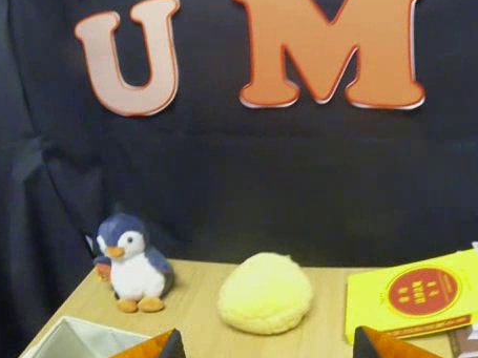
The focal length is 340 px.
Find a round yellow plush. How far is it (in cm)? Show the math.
Location: (266, 293)
Opposite edges: (220, 293), (312, 293)
Apparent size = 312 - 220 = 92 px
Real size: about 16.0 cm
Depth = focal length * real size / apparent size = 340 * 16.0 / 92 = 59.1 cm
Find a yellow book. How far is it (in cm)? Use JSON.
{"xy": [430, 295], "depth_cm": 53.2}
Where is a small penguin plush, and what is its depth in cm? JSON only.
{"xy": [140, 269], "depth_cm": 63.1}
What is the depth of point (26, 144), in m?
0.863
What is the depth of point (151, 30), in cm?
67.4
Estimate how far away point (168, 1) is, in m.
0.626
